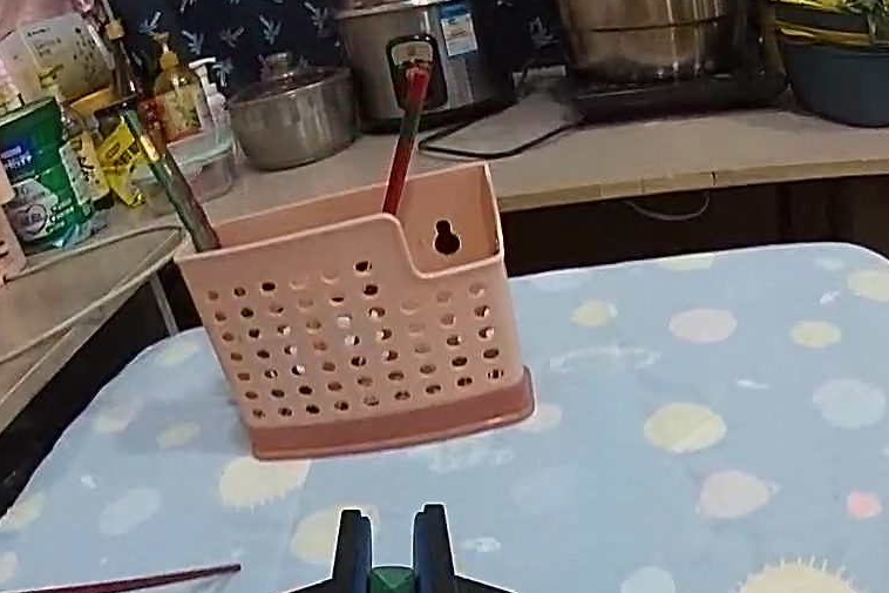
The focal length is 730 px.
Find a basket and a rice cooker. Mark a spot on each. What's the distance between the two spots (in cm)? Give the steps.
Basket: at (362, 330), depth: about 41.2 cm
Rice cooker: at (421, 28), depth: about 90.8 cm
Difference in the image plane: about 42.6 cm
Depth difference = 90.8 - 41.2 = 49.6 cm
Distance = sqrt(difference in the image plane^2 + depth difference^2) = sqrt(42.6^2 + 49.6^2) = 65.4 cm
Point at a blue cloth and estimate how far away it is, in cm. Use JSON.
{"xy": [802, 506], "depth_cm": 30.9}
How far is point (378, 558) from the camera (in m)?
0.359
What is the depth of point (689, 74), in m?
0.800
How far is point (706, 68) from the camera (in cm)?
79.7
